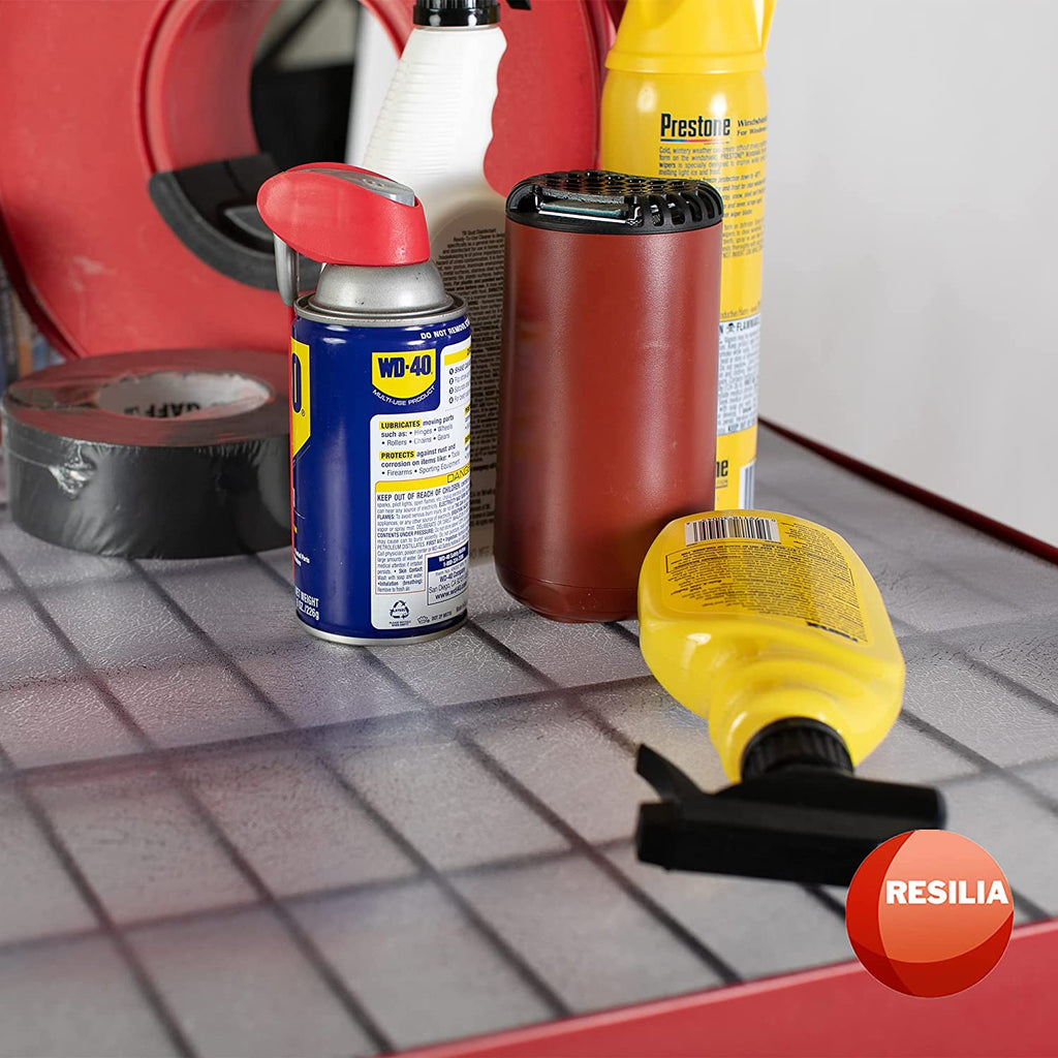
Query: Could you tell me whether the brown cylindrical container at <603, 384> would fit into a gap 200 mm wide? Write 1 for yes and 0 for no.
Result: 1
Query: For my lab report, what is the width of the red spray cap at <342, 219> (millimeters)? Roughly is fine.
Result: Approx. 51 mm
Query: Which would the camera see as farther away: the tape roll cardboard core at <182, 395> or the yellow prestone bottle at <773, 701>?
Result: The tape roll cardboard core
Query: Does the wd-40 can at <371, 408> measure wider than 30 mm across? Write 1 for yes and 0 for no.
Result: 1
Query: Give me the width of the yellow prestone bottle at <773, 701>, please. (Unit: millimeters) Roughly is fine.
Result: Approx. 92 mm
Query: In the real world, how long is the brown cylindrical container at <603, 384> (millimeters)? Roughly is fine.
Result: Approx. 171 mm
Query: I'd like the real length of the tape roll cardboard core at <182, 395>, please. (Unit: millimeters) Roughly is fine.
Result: Approx. 81 mm
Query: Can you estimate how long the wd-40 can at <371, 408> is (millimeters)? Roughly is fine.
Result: Approx. 178 mm
